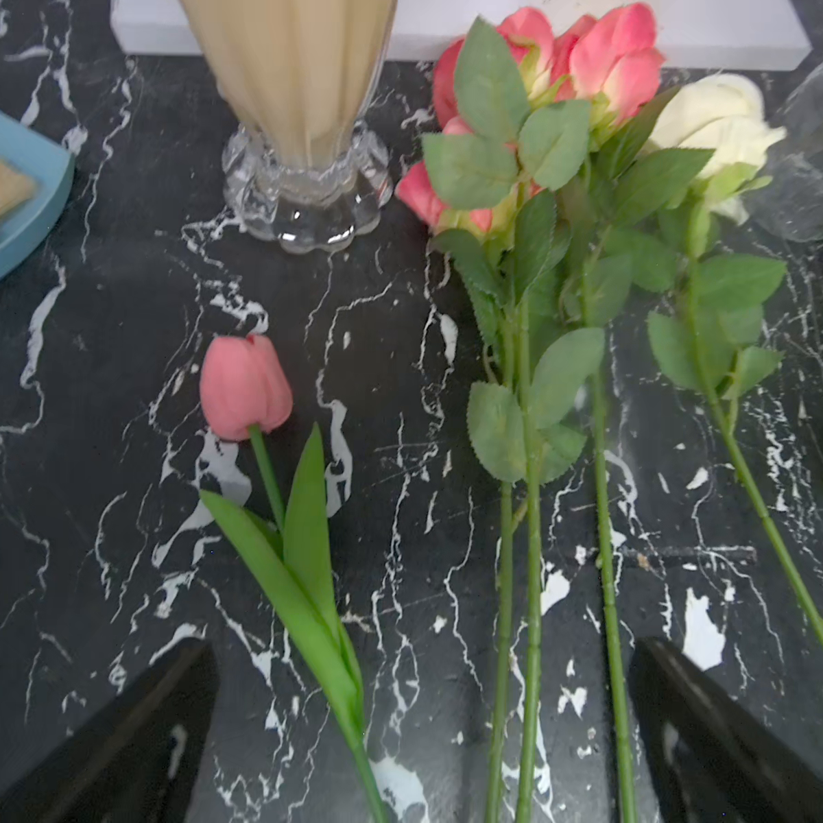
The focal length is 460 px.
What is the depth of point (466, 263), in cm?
21.2
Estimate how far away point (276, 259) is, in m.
0.24
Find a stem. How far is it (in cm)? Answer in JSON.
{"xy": [256, 433], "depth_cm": 20.0}
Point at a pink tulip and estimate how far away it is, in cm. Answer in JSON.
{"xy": [243, 381], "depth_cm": 19.1}
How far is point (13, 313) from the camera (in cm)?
21.8
